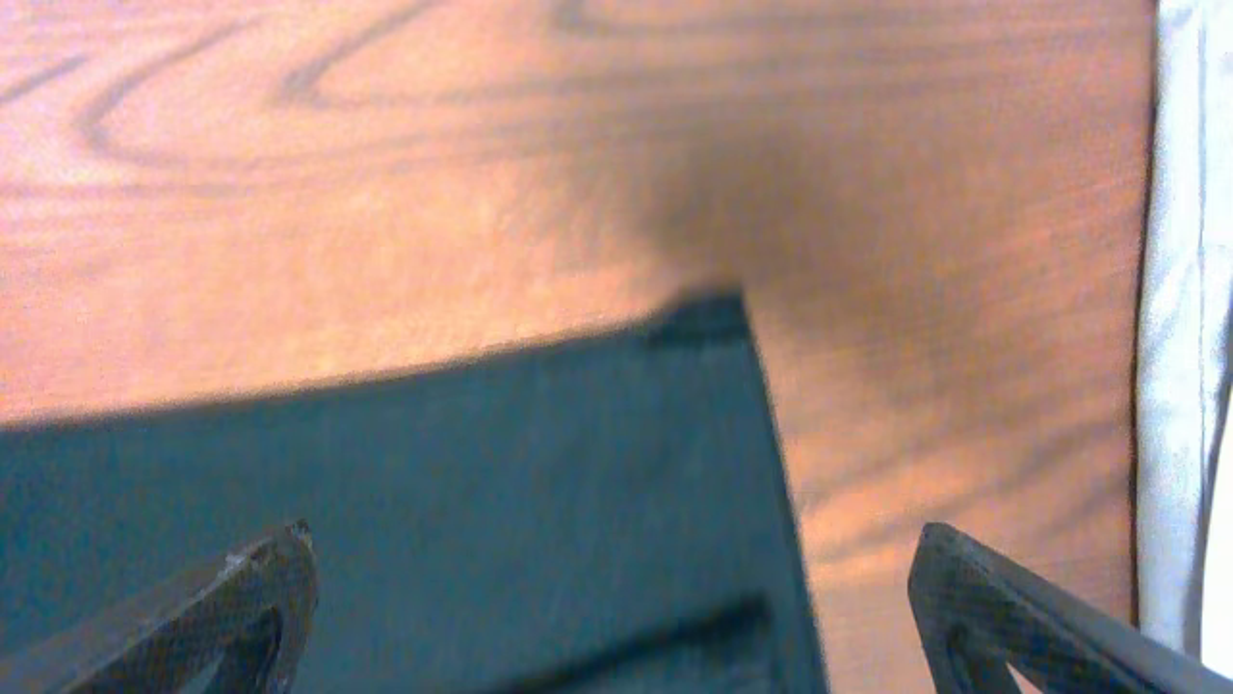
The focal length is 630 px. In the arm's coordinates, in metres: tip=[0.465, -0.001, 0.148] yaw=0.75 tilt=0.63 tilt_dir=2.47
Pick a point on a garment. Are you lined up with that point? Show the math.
Garment: at (1187, 261)
Going straight down, the gripper lands at: (652, 507)
Offset right in the picture: about 0.205 m
Offset up in the picture: about 0.094 m
Picture right, in the arm's axes = (cos(yaw), sin(yaw)) = (cos(0.75), sin(0.75)) = (0.732, 0.682)
Picture up, in the arm's axes = (-sin(yaw), cos(yaw)) = (-0.682, 0.732)
Move = offset right * picture right + offset up * picture up = 0.205 * (0.732, 0.682) + 0.094 * (-0.682, 0.732) = (0.086, 0.209) m
Target = tip + move = (0.465, -0.001) + (0.086, 0.209) = (0.551, 0.208) m
Length of the move = sqrt(0.086^2 + 0.209^2) = 0.226 m
Lined up (within 0.02 m)? 0.226 >= 0.02, so no
